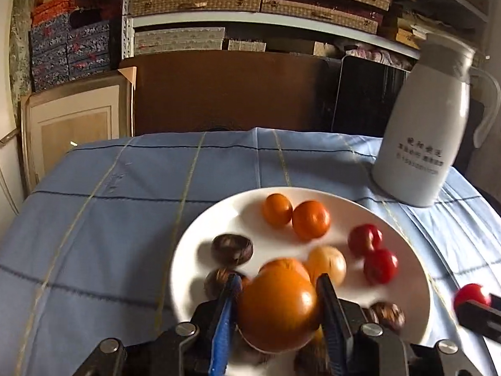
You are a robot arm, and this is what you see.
How much is the width of the orange fruit seen at column 310, row 217? [m] Return JSON.
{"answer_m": 0.044}
Say which is more distant from the camera: the tall white thermos jug or the blue checked cloth. Return JSON.
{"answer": "tall white thermos jug"}
For this image, determine the depth of the white plate. [m] Return JSON.
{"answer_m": 0.300}
